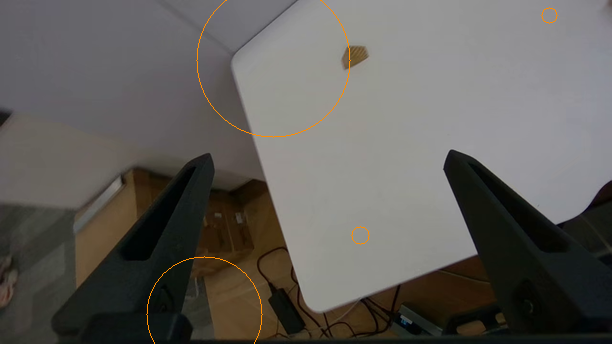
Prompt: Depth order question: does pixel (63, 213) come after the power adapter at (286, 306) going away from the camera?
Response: Yes

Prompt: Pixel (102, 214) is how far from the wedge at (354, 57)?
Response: 1.07 m

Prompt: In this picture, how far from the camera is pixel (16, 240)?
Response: 2.76 m

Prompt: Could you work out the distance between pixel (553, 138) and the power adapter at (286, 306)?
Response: 1.21 m

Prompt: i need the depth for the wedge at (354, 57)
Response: 0.56 m

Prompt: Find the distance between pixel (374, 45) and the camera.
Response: 0.55 m

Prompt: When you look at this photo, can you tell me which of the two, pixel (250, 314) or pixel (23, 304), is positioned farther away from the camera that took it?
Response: Pixel (23, 304)

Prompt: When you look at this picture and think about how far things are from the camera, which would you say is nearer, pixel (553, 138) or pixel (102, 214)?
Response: Pixel (553, 138)

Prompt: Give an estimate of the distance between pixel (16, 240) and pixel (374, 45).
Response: 3.64 m

